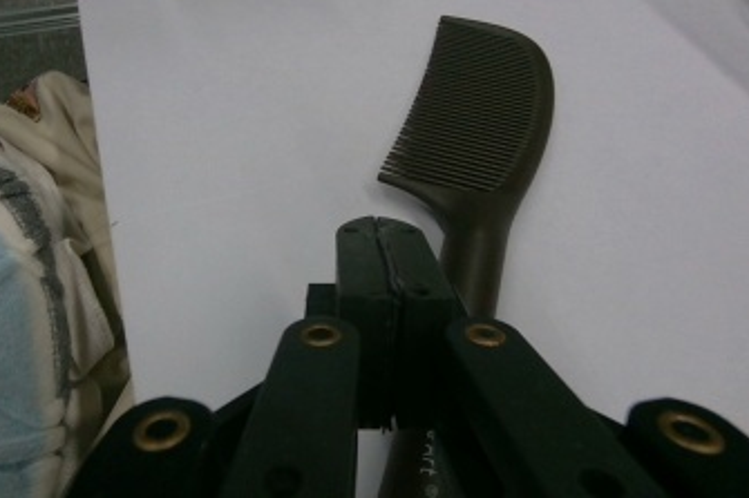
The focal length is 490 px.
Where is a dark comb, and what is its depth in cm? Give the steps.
Location: (461, 161)
Edges: (396, 143), (529, 183)
Span in the image = √((529 - 396)² + (183 - 143)²) = 139 px
True span ≈ 4.8 cm
Distance from the camera = focal length × true span / span in the image = 490 × 4.8 / 139 = 16.9 cm
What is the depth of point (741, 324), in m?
0.15
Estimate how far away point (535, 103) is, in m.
0.19
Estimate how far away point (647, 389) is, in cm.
13.8
